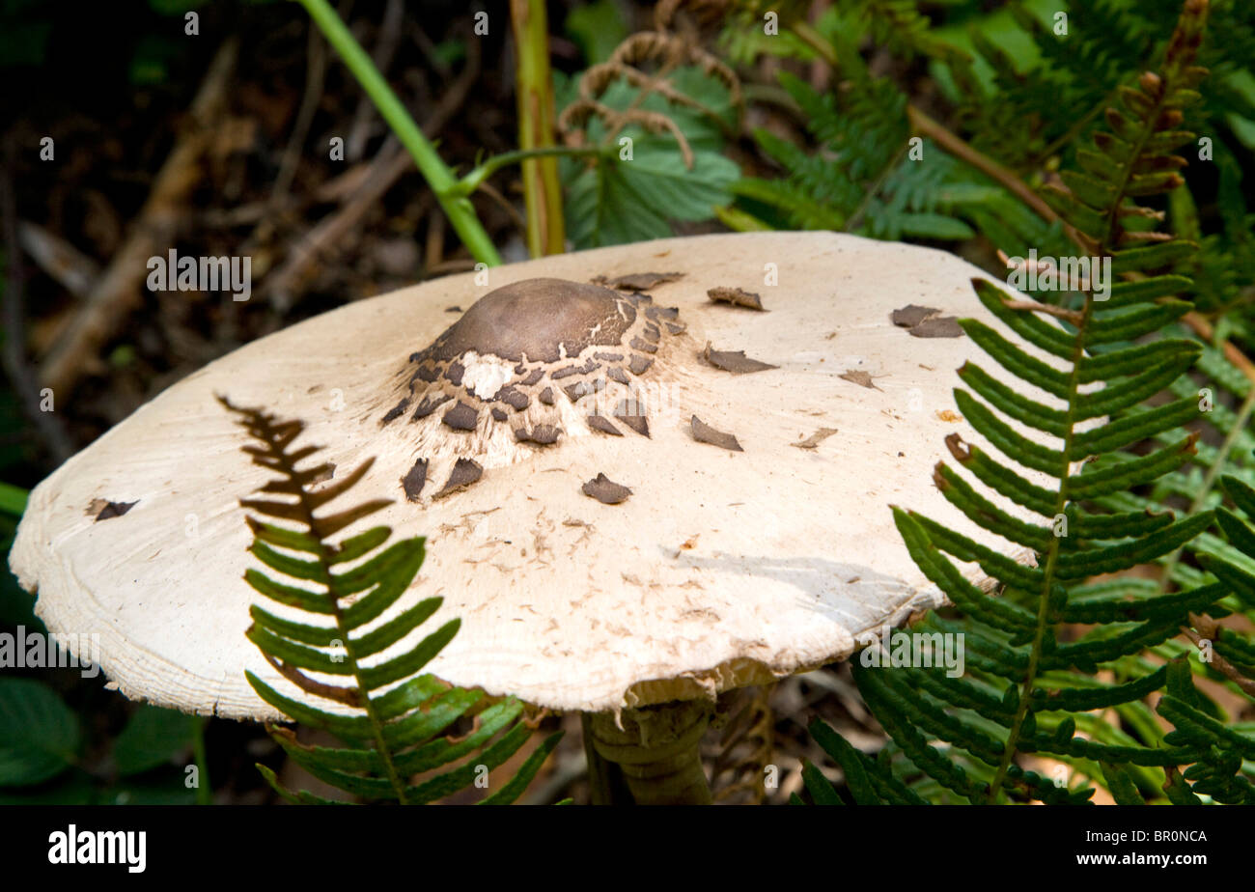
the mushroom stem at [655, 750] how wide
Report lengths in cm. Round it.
2 cm wide.
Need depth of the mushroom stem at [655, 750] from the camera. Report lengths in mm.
259 mm, roughly.
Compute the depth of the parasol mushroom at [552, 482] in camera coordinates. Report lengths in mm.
Around 234 mm.
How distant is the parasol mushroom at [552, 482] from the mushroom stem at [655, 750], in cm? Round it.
That's roughly 6 cm.
